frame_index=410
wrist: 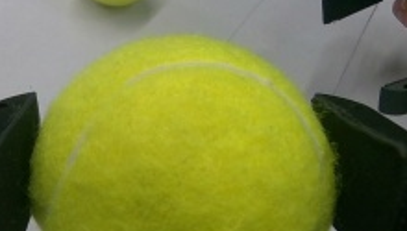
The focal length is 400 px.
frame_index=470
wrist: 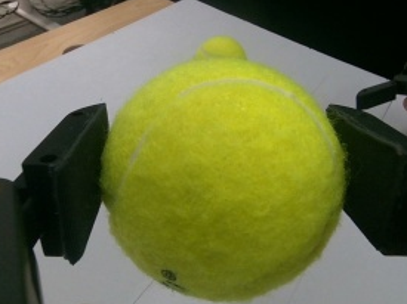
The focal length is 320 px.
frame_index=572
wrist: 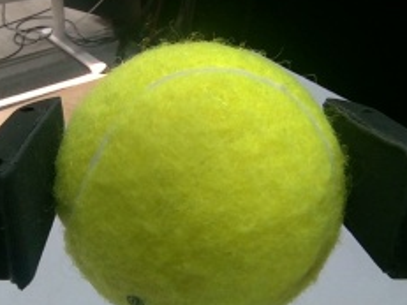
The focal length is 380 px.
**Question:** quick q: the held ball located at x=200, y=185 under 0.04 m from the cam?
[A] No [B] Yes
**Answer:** A

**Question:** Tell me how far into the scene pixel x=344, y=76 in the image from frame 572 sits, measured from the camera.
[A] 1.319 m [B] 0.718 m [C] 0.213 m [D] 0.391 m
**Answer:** A

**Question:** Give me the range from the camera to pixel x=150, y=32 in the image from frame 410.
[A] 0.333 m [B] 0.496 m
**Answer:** A

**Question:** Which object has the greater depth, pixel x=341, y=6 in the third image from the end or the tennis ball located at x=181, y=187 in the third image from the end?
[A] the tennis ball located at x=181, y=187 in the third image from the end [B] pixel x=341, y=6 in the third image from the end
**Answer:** B

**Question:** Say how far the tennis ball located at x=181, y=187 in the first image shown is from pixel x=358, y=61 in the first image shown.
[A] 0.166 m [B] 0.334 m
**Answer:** B

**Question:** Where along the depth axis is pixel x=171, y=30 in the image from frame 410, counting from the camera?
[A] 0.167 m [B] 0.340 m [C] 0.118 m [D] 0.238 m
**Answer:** B

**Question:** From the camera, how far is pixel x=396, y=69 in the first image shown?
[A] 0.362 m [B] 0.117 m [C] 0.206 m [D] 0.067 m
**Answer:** A

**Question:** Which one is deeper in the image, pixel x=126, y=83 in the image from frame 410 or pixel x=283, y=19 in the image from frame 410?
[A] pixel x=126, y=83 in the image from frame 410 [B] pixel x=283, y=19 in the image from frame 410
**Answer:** B

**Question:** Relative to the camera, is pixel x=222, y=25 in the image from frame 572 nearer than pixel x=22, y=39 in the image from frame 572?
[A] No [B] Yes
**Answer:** B

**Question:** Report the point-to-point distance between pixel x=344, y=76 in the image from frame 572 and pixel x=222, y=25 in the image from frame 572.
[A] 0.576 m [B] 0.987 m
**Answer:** A

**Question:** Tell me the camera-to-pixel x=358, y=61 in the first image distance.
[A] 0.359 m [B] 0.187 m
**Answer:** A

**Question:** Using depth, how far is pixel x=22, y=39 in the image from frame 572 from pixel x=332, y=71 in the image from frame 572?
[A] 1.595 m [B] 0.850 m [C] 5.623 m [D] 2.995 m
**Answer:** A

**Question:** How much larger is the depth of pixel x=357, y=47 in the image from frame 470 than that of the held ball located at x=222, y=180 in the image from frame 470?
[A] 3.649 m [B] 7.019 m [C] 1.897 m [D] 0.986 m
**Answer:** D

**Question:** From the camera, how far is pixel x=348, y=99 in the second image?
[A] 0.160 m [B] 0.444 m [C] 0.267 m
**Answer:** B

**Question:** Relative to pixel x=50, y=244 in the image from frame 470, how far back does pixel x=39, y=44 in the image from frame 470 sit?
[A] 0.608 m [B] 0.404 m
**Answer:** B

